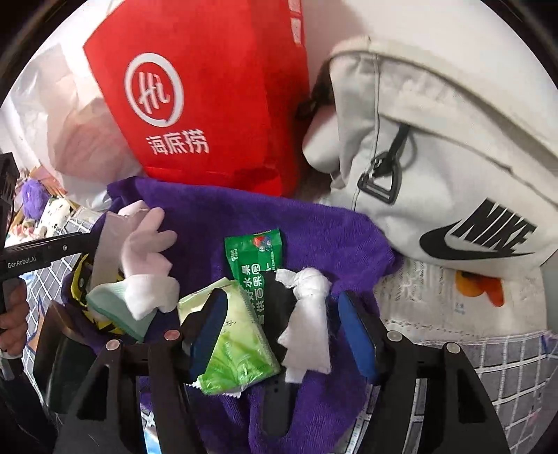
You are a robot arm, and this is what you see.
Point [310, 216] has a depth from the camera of 18.8 centimeters.
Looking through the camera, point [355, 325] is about 8.9 centimeters away.
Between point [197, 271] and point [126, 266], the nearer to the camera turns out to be point [126, 266].
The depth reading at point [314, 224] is 18.8 centimeters.
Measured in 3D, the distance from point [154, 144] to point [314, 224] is 20.2 centimeters.
